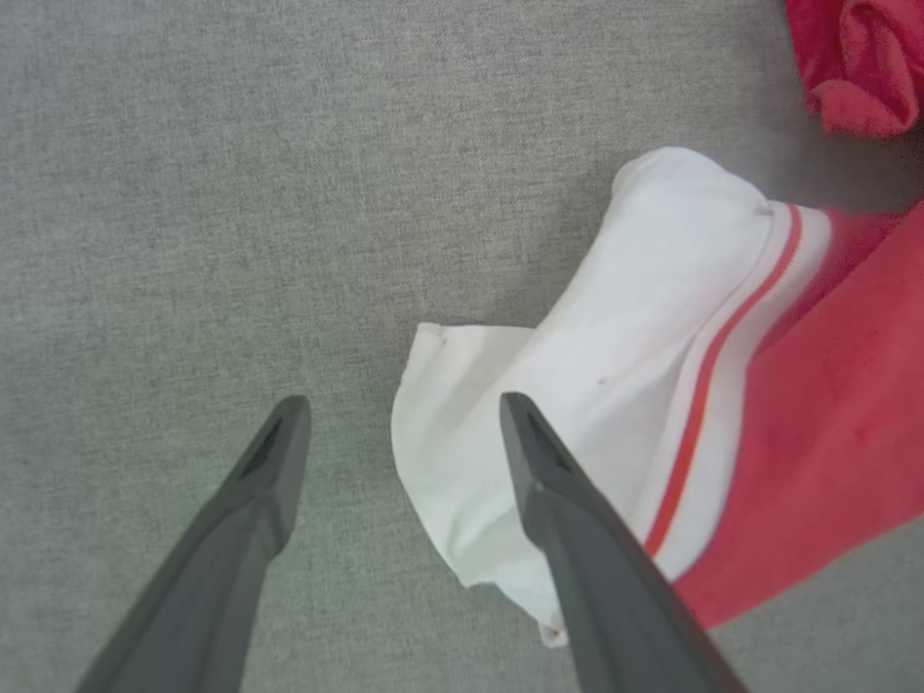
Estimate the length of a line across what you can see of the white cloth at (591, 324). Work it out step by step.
True size ≈ 13.3 cm
Endpoints: (445, 560), (698, 154)
Apparent size = √((698 − 445)² + (560 − 154)²) = 478 px
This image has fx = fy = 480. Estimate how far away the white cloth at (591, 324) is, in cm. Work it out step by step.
Distance from the camera = focal length × true size ÷ apparent size = 480 × 13.3 ÷ 478 = 13.4 cm
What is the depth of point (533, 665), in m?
0.15
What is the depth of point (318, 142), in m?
0.15
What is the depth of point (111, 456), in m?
0.14
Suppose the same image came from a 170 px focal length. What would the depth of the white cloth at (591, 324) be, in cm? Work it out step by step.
Distance from the camera = focal length × true size ÷ apparent size = 170 × 13.3 ÷ 478 = 4.7 cm
